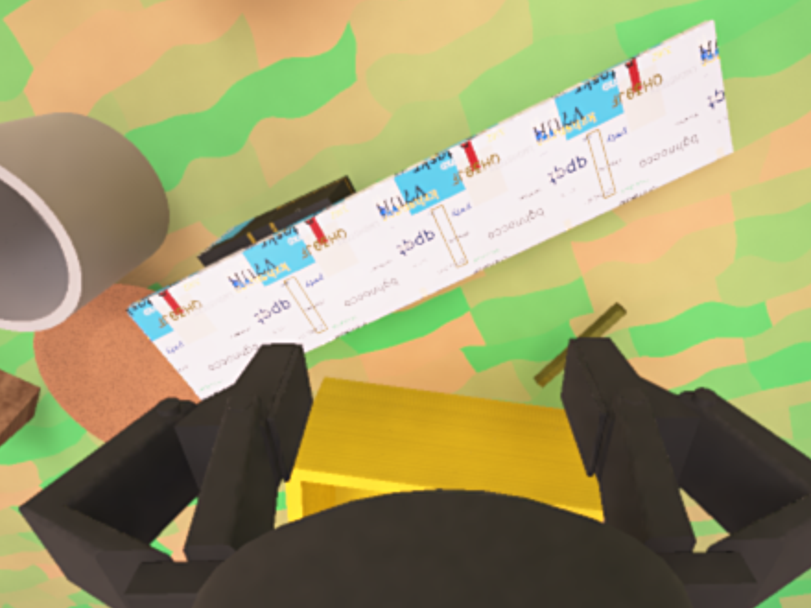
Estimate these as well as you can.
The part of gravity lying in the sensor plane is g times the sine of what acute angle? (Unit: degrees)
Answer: About 30 deg
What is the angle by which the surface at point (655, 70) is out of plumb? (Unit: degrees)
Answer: About 77 deg
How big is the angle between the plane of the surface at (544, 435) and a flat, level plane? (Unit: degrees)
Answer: About 90 deg
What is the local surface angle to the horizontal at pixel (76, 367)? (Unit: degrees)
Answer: About 20 deg
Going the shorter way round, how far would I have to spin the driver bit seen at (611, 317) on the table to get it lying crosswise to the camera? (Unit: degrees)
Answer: About 56 deg
